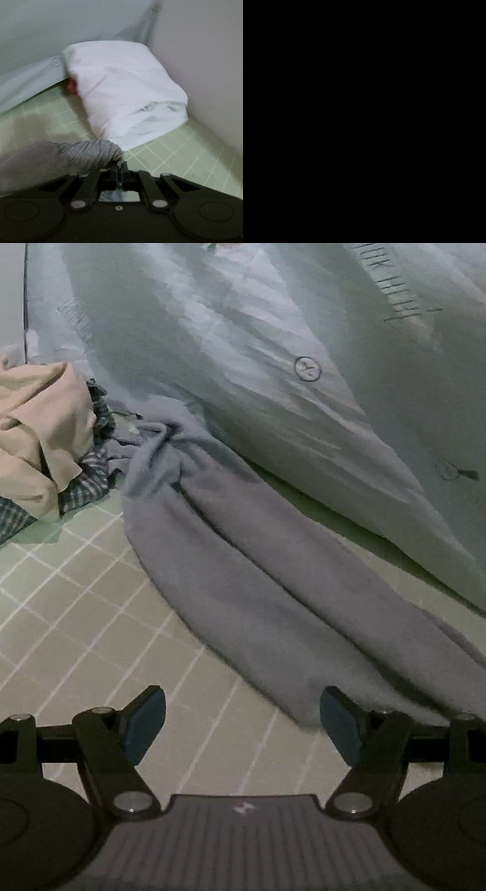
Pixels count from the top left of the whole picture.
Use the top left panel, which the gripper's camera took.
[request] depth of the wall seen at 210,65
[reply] ~11.6 inches
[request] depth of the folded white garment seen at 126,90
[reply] ~9.6 inches
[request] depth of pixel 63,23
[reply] ~9.9 inches
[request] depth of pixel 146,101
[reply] ~9.5 inches
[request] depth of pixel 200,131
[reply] ~13.7 inches
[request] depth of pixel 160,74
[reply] ~12.9 inches
